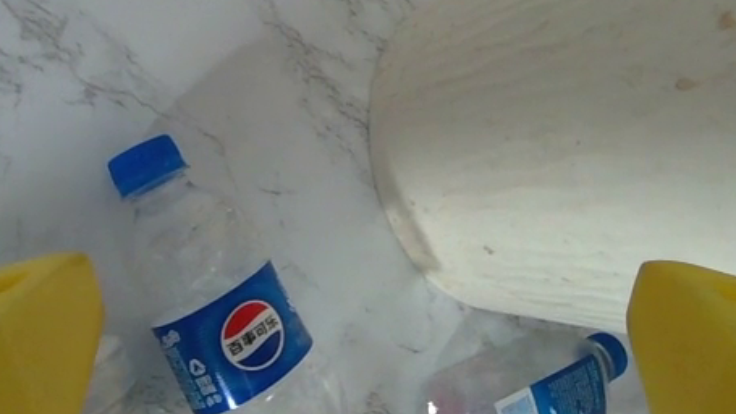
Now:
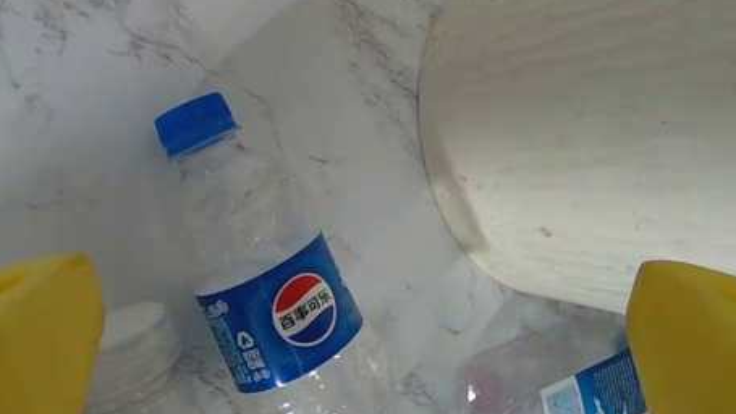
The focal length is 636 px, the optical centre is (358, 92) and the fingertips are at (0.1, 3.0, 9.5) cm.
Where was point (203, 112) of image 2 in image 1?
[152, 153]
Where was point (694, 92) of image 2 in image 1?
[600, 114]
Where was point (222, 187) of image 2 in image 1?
[173, 223]
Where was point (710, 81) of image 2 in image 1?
[613, 103]
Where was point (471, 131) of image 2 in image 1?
[416, 158]
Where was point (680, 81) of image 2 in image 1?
[588, 104]
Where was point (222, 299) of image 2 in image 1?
[174, 330]
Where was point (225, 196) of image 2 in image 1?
[176, 232]
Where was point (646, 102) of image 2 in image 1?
[561, 125]
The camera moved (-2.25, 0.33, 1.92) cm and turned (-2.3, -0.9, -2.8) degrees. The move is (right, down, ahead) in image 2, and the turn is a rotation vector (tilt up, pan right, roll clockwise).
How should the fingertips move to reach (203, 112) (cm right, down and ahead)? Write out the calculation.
Match in image 1: (152, 153)
Lens distortion: small
With the camera's turn undone = (152, 153) rotated by (2.3, 0.9, 2.8) degrees = (161, 117)
Parallax in x = 161 - 203 = -42 px
Pixels from centre = 161 - 358 = -197 px
Depth = (focal length * move right - pixels from centre * move ahead) / parallax = (636 * (-2.25) - (-197) * 1.92) / (-42) = (-1431 - (-378.24)) / (-42) = -1052.76 / (-42) = 25.1 cm
Right of the camera = (x - centre x) * depth / focal length = (203 - 358) * 25.1 / 636 = -6.1 cm
Down from the camera = (y - centre y) * depth / focal length = (112 - 92) * 25.1 / 636 = 0.8 cm
From the fingertips = (right, down, depth) - fingertips = (-6.1, 0.8, 25.1) - (0.1, 3.0, 9.5) = (-6.2, -2.2, 15.6) cm
Between the fingers? no
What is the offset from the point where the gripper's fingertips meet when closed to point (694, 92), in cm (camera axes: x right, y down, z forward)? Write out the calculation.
Match in image 1: (600, 114)
Lens distortion: small
With the camera's turn undone = (600, 114) rotated by (2.3, 0.9, 2.8) degrees = (611, 101)
Parallax in x = 611 - 694 = -83 px
Pixels from centre = 611 - 358 = 253 px
Depth = (focal length * move right - pixels from centre * move ahead) / parallax = (636 * (-2.25) - 253 * 1.92) / (-83) = (-1431 - 485.76) / (-83) = -1916.76 / (-83) = 23.1 cm
Right of the camera = (x - centre x) * depth / focal length = (694 - 358) * 23.1 / 636 = 12.2 cm
Down from the camera = (y - centre y) * depth / focal length = (92 - 92) * 23.1 / 636 = 0.0 cm
From the fingertips = (right, down, depth) - fingertips = (12.2, 0.0, 23.1) - (0.1, 3.0, 9.5) = (12.1, -3.0, 13.6) cm
Between the fingers? no
